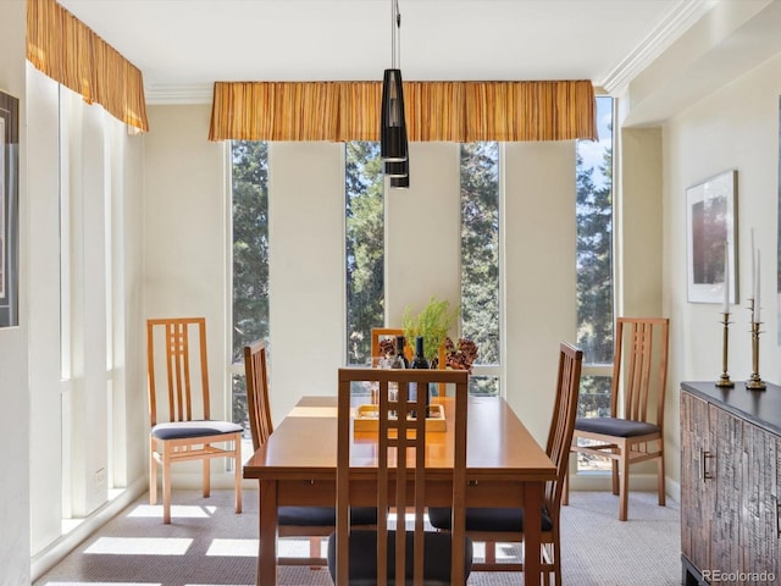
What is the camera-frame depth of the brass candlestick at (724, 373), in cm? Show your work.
Opposite edges: (724, 311), (724, 388)
Actual span parallel to the image plane ≈ 34.7 cm
Span in the image = 388 - 311 = 77 px
Focal length ≈ 690 px
Distance from the camera = focal length × actual span / span in the image = 690 × 34.7 / 77 = 310.9 cm
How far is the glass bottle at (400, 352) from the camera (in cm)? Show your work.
Opposite edges: (400, 335), (400, 368)
Actual span parallel to the image plane ≈ 14.8 cm
Span in the image = 368 - 335 = 33 px
Distance from the camera = focal length × actual span / span in the image = 690 × 14.8 / 33 = 309.5 cm
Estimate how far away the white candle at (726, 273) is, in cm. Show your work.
Opposite edges: (726, 242), (726, 314)
Actual span parallel to the image plane ≈ 32.8 cm
Span in the image = 314 - 242 = 72 px
Distance from the camera = focal length × actual span / span in the image = 690 × 32.8 / 72 = 314.3 cm
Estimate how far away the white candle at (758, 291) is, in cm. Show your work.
Opposite edges: (757, 249), (758, 323)
Actual span parallel to the image plane ≈ 31.5 cm
Span in the image = √((758 - 757)² + (323 - 249)²) = 74 px
Distance from the camera = focal length × actual span / span in the image = 690 × 31.5 / 74 = 293.7 cm
